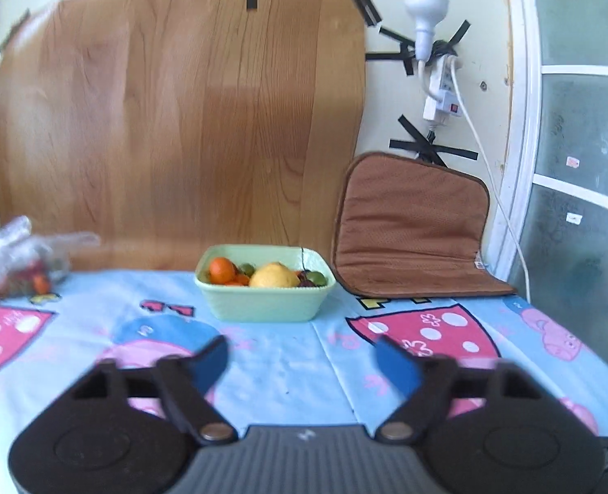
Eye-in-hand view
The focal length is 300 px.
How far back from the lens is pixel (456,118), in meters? 0.556 meters
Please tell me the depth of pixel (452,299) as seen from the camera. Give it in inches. 18.3 inches
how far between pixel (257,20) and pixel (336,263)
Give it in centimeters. 47.5 centimeters
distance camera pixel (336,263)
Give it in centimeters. 57.5 centimeters
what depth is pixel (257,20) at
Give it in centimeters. 41.3 centimeters
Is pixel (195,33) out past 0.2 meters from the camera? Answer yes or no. yes
